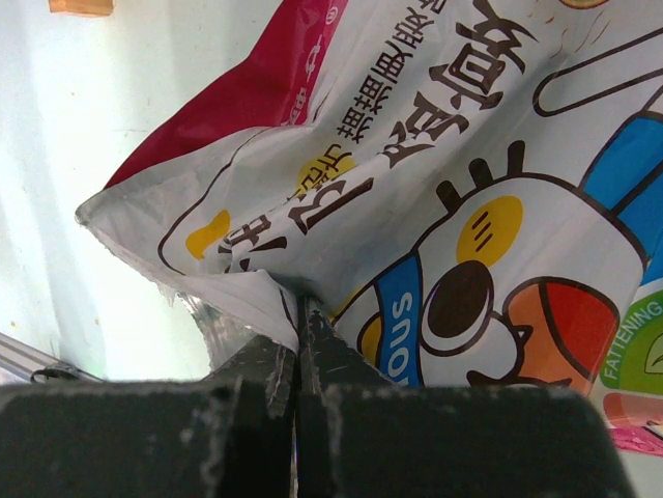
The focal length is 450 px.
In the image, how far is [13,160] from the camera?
0.498 m

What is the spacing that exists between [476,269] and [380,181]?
39 mm

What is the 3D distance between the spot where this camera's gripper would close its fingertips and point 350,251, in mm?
25

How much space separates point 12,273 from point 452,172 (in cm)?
63.9

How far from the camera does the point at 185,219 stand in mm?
154

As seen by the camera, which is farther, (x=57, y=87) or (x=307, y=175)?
(x=57, y=87)

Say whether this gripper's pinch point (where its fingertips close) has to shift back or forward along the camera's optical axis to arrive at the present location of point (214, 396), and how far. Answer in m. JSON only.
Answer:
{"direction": "back", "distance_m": 0.116}

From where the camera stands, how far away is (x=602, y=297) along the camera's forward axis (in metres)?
0.128

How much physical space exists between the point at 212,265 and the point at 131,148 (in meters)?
0.321

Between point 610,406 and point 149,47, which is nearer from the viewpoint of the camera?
point 610,406

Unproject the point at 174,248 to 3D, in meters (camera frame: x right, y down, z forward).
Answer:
(-0.053, 0.000, 0.148)

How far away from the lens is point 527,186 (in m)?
0.140

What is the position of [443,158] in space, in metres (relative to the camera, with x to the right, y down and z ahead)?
(0.036, -0.029, 0.147)

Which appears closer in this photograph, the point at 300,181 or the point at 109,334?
the point at 300,181

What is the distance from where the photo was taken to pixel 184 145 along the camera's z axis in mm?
177

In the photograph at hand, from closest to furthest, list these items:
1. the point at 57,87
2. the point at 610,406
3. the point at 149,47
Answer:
the point at 610,406
the point at 149,47
the point at 57,87

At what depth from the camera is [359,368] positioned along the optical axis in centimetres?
8.6

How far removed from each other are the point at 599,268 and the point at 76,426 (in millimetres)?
136

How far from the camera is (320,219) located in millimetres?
135

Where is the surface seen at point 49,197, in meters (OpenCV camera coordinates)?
(-0.324, -0.059, 0.488)

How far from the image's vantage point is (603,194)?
0.133 meters

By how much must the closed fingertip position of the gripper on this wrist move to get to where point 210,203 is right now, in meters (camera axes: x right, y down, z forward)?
(-0.032, -0.034, 0.006)

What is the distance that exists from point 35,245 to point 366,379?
0.584m

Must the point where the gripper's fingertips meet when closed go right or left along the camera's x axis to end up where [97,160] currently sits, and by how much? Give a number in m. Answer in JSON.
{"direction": "left", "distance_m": 0.224}

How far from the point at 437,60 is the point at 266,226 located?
83mm

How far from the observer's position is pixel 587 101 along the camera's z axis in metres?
0.141

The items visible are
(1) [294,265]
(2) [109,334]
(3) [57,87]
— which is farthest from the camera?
(2) [109,334]
